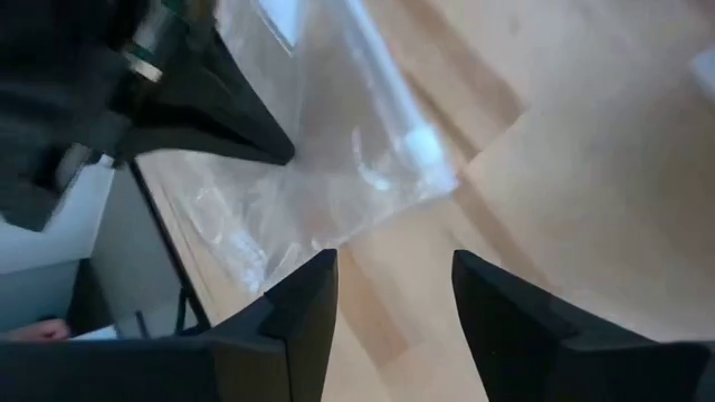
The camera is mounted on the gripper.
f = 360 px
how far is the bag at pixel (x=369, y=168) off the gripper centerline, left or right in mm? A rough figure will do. left: 8
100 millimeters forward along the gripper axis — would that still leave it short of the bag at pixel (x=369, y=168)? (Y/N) N
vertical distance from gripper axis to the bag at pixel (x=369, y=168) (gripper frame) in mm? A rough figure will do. up: 12
